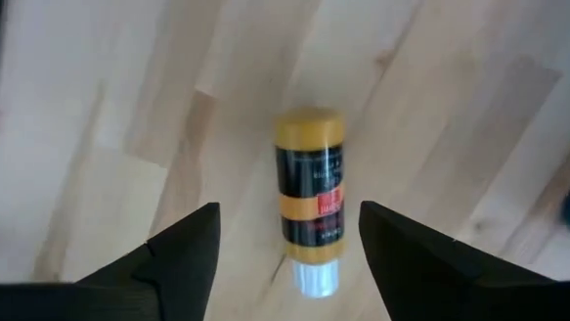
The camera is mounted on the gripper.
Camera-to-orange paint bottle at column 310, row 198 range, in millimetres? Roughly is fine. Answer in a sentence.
Looking through the camera, the orange paint bottle at column 310, row 198 is about 151mm away.
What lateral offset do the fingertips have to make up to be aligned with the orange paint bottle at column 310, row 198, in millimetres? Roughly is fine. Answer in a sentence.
The side offset from the fingertips to the orange paint bottle at column 310, row 198 works out to 10mm to the right.
